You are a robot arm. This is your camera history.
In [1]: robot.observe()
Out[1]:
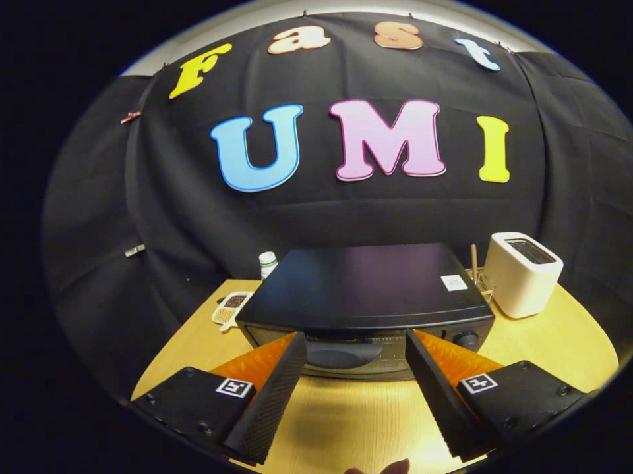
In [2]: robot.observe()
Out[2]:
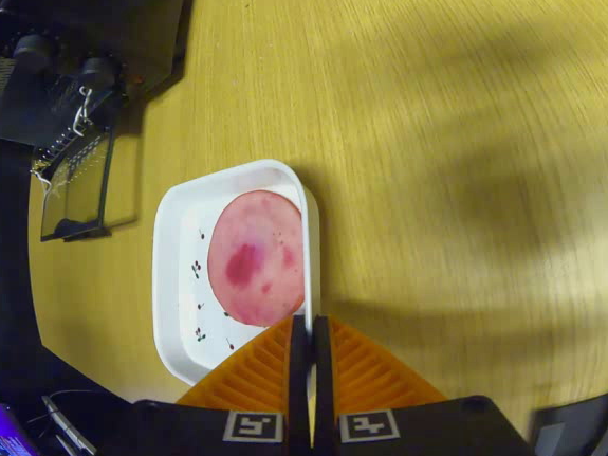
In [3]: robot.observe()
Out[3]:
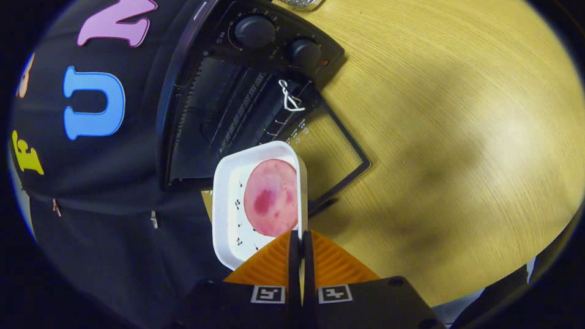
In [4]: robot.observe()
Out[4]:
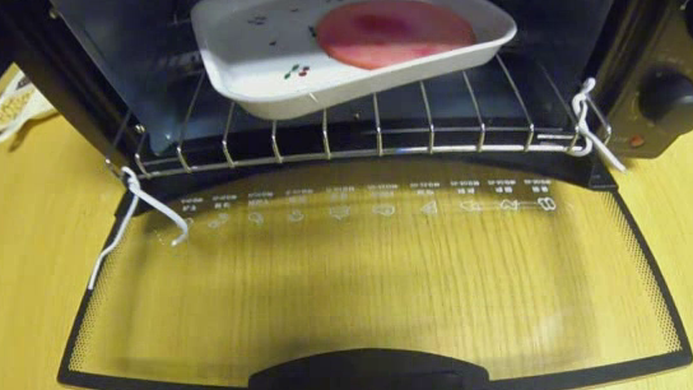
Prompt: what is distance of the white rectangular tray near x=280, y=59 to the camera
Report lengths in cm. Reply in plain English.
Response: The white rectangular tray near x=280, y=59 sits about 18.7 centimeters away.

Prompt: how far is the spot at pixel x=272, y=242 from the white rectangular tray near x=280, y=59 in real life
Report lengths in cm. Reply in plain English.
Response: About 10.7 centimeters, straight-line.

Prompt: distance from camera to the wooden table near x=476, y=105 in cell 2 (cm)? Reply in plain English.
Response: About 14.7 centimeters.

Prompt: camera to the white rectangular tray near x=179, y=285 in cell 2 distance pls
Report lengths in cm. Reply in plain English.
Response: I'd estimate 24.1 centimeters.

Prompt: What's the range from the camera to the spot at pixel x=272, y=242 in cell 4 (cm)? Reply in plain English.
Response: Roughly 21.6 centimeters from the viewpoint.

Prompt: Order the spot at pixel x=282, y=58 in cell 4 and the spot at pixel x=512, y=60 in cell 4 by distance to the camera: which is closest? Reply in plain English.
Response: Looks like the spot at pixel x=282, y=58 in cell 4.

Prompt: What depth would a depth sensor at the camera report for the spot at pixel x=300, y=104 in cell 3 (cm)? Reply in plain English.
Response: Roughly 23.9 centimeters from the viewpoint.

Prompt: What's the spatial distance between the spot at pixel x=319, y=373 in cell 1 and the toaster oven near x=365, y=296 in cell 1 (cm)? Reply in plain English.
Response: Best guess: 18.4 centimeters.

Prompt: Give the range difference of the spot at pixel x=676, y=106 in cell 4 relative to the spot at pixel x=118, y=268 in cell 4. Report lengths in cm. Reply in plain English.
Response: Just about -6.3 centimeters.

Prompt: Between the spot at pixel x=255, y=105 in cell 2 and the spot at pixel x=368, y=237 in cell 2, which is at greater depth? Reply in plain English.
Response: My answer is the spot at pixel x=255, y=105 in cell 2.

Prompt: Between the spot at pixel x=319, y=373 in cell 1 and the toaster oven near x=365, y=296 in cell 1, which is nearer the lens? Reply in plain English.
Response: Should be the toaster oven near x=365, y=296 in cell 1.

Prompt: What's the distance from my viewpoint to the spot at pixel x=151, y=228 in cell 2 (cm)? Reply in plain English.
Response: 29.6 centimeters or so.

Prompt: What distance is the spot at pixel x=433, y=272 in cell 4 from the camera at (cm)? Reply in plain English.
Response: It's roughly 20.0 centimeters from the lens.

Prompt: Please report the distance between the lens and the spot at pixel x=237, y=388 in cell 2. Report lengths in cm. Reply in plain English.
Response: It's 9.9 centimeters away.

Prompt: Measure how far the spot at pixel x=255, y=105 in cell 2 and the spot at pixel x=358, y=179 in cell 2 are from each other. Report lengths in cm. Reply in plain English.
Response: I'd say 10.2 centimeters.

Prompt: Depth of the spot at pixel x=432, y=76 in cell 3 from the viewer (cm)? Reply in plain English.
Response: The depth is 15.9 centimeters.

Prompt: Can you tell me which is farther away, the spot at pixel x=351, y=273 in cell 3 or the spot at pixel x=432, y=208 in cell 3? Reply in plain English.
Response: Looks like the spot at pixel x=432, y=208 in cell 3.

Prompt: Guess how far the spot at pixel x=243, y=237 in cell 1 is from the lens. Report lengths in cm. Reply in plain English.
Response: Roughly 75.7 centimeters from the viewpoint.

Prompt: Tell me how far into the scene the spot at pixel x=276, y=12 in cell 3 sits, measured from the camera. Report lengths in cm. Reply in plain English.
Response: 13.8 centimeters from the camera.

